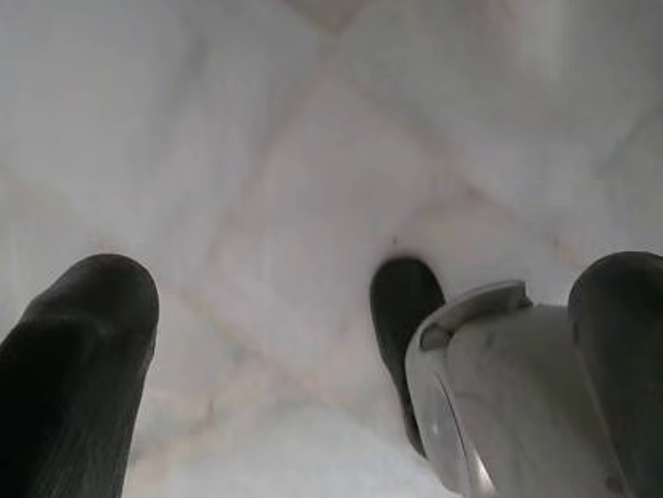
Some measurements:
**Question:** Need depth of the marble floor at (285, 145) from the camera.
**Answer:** approximately 59.0cm

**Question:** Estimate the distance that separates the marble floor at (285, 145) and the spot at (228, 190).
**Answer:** approximately 6.6cm

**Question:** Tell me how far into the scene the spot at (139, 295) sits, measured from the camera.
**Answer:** approximately 9.4cm

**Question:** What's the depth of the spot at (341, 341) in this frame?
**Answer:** approximately 59.8cm

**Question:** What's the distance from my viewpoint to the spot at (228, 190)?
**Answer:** approximately 59.4cm

